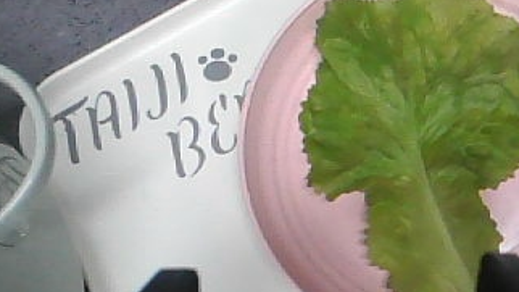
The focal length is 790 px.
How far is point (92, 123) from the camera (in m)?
0.418
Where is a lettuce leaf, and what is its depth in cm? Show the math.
Location: (421, 113)
Edge pixels: (302, 110), (510, 175)
Apparent size = √((510 − 302)² + (175 − 110)²) = 218 px
True size ≈ 10.9 cm
Distance = focal length × true size ÷ apparent size = 790 × 10.9 ÷ 218 = 39.5 cm
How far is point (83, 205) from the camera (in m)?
0.403
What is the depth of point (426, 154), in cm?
38.1
